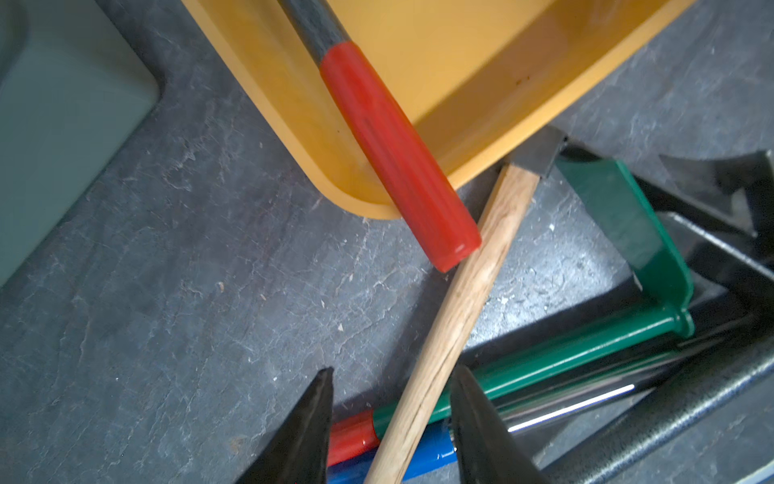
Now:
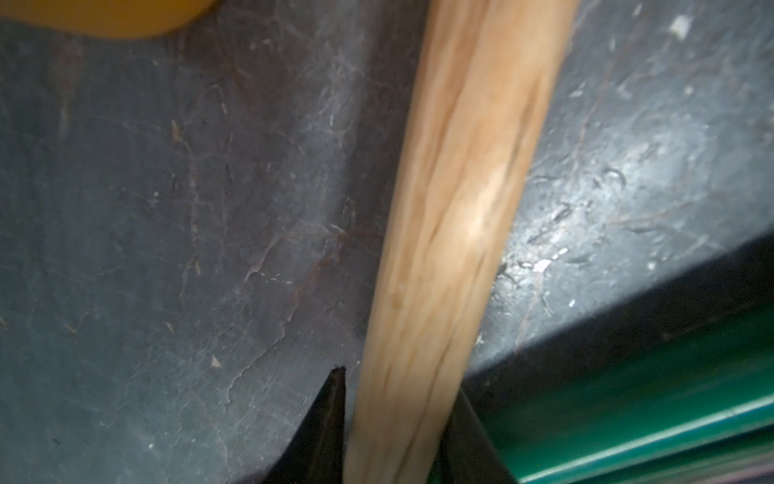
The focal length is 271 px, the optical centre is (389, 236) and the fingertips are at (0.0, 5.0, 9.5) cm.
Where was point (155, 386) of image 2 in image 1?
[298, 338]
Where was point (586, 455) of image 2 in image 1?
[514, 379]
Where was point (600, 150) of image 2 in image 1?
[527, 260]
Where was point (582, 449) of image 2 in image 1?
[512, 377]
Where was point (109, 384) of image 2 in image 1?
[269, 334]
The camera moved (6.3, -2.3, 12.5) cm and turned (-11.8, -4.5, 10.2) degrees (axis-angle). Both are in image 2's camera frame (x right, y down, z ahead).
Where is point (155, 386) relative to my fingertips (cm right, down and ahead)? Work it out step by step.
Same point in image 1: (298, 338)
Lens distortion: small
Corrected for the turn = (298, 338) rotated by (11.8, 4.5, -10.2) degrees = (339, 288)
Disparity in x = 339 - 155 = 184 px
Pixels from centre = 339 - 389 = -50 px
Depth = (focal length × move right - pixels from centre × move ahead) / disparity = (271 × 6.3 - (-50) × 12.5) / 184 = (1707.3 - (-625)) / 184 = 2332.3 / 184 = 12.7 cm
Right of the camera ≈ -11.0 cm
Down from the camera ≈ 6.6 cm
Offset = (right, down, depth) - fingertips = (-11.0, 6.6, 12.7) - (0.0, 5.0, 9.5) = (-11.0, 1.6, 3.2) cm
Between the fingers? no
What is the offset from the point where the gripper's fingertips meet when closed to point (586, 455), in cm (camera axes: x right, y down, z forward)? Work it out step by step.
Same point in image 1: (514, 379)
Lens distortion: small
Corrected for the turn = (514, 379) rotated by (11.8, 4.5, -10.2) degrees = (548, 294)
Disparity in y = 294 - 455 = -161 px
Pixels from centre = 294 - 236 = 58 px
Depth = (focal length × move down - pixels from centre × move ahead) / disparity = (271 × (-2.3) - 58 × 12.5) / (-161) = (-623.3 - 725) / (-161) = -1348.3 / (-161) = 8.4 cm
Right of the camera ≈ 6.1 cm
Down from the camera ≈ 6.4 cm
Offset = (right, down, depth) - fingertips = (6.1, 6.4, 8.4) - (0.0, 5.0, 9.5) = (6.1, 1.4, -1.1) cm
Between the fingers? no
